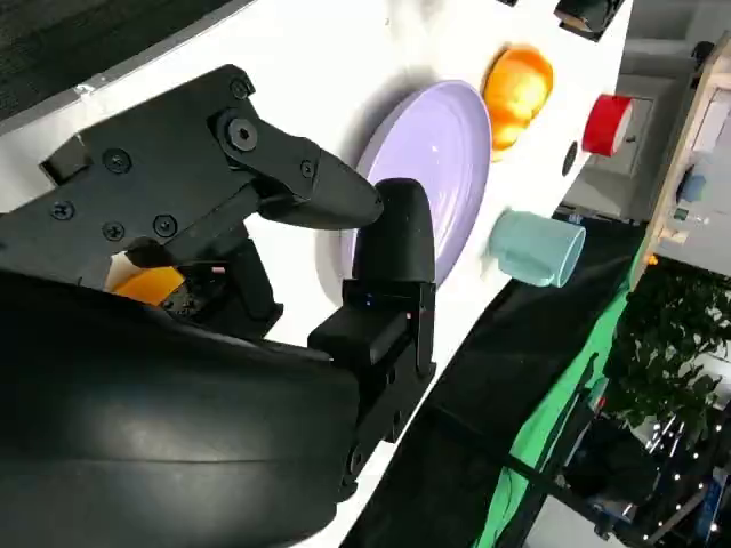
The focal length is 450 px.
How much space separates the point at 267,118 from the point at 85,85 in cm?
8.6

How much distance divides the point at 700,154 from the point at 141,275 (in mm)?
2400

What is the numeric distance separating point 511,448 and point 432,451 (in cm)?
15.3

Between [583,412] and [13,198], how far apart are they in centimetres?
153.6

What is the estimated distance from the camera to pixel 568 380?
1001 mm

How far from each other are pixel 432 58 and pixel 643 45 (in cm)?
207.5

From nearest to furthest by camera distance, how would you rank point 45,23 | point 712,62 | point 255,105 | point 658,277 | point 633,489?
point 255,105 → point 45,23 → point 712,62 → point 633,489 → point 658,277

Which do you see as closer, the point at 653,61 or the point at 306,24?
the point at 306,24

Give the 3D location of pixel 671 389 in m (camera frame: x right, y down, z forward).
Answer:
(2.766, 1.013, 4.017)

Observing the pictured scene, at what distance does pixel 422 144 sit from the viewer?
0.348m

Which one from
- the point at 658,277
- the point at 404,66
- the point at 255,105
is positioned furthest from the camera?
the point at 658,277

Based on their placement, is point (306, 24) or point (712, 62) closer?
point (306, 24)

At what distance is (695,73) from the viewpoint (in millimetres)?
1723

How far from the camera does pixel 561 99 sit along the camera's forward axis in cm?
58.1

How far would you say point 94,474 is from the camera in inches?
2.00

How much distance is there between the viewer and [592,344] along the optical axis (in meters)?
1.067

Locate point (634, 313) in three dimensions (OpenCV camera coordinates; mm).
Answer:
(2352, 306, 3893)

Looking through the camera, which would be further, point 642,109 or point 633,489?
point 633,489

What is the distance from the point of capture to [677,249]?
7.537ft

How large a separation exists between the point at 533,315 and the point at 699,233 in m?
1.716

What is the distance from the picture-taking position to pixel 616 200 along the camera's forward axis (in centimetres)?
203.5

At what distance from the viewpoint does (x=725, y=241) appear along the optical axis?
6.977 ft

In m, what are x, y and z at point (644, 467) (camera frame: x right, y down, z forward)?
(1.827, 1.243, 2.903)
